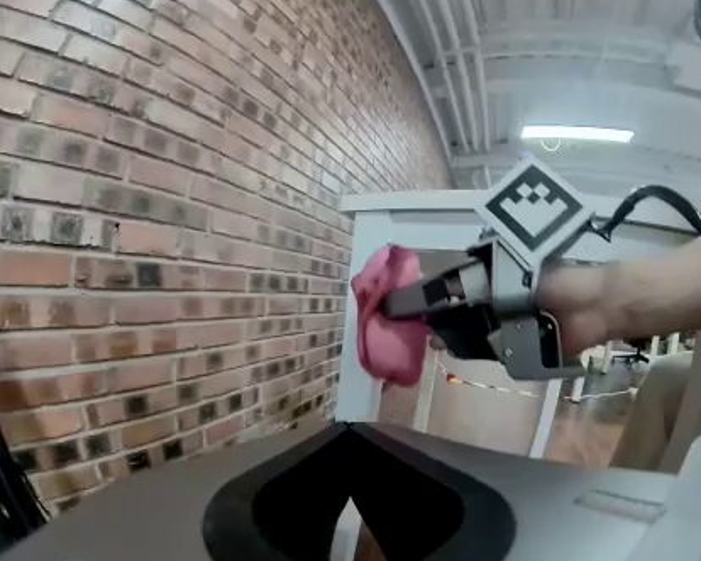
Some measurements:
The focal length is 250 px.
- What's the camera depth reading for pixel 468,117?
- Roughly 234.7 centimetres
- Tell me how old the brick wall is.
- I can't tell the wall's age from this photo.
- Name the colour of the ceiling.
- The ceiling is white.
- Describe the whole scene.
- A person's arm reaches in from the right with a dark gripper device that carries a black-and-white marker and is holding a soft pink item. A brick wall runs along the left, with white furniture or framing behind the gripper. Overhead is a pale ceiling with pipes and a lit light fixture, and dark gripper jaws show at the bottom.
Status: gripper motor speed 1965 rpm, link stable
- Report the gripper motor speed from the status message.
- 1965 rpm
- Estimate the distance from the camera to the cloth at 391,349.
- Roughly 23.3 centimetres
